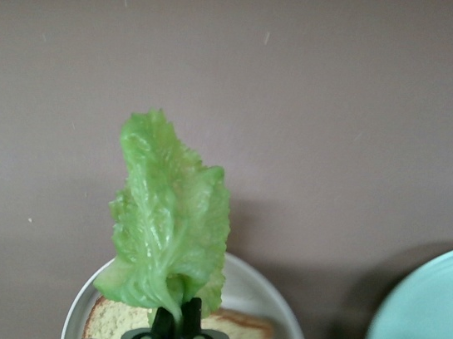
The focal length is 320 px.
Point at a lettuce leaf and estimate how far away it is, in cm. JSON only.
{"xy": [170, 209], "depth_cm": 13.7}
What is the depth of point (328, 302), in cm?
25.5
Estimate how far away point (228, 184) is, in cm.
27.7
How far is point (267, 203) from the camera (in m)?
0.270
